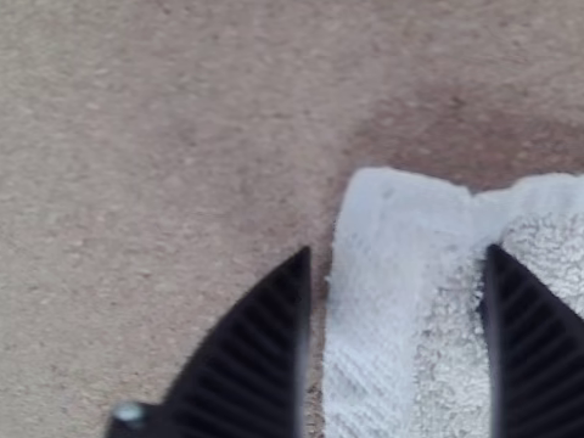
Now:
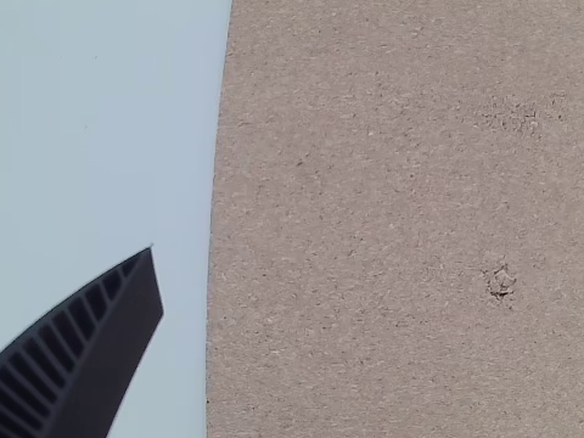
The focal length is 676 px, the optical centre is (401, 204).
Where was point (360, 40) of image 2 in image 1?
[2, 282]
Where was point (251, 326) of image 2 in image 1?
out of view
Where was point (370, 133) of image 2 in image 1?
out of view
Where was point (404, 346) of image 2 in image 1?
out of view
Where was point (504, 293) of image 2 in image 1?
out of view
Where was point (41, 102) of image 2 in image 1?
out of view
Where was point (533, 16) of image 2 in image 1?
[327, 156]
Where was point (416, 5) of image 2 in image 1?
[66, 186]
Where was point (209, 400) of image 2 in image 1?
out of view
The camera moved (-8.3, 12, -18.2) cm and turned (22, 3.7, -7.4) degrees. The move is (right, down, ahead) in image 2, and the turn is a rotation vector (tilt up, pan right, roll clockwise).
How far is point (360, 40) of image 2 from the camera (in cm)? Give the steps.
Match in image 1: (2, 282)
Lens distortion: too large to triangulate
Estimated depth ~ 28.6 cm
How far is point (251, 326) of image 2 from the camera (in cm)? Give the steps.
Match in image 1: out of view, so can't triangulate
Estimated depth ~ 26.3 cm
